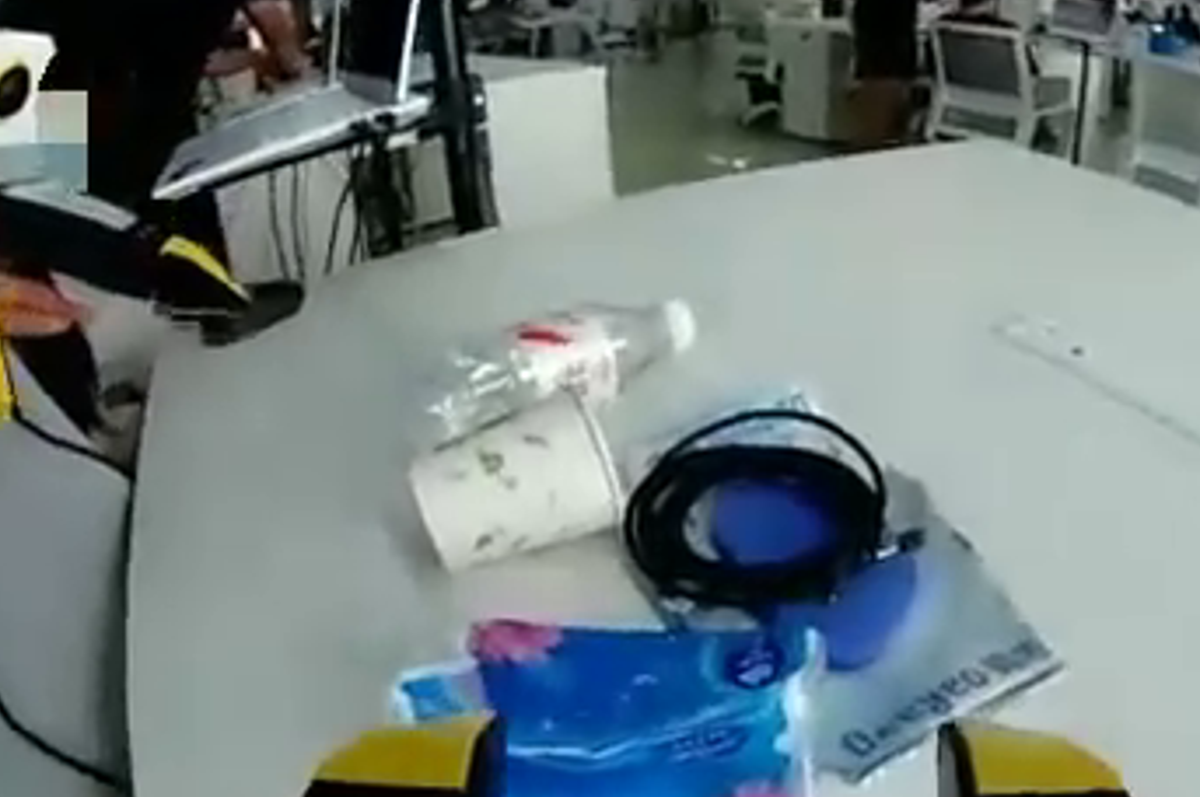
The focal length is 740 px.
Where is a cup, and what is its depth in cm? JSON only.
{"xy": [530, 484], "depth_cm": 29.6}
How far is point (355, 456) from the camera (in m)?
0.393
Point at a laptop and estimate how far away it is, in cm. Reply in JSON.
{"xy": [376, 61], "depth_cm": 64.5}
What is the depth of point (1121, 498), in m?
0.348
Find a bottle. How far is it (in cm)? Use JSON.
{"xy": [586, 351], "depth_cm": 39.8}
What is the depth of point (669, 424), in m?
0.417
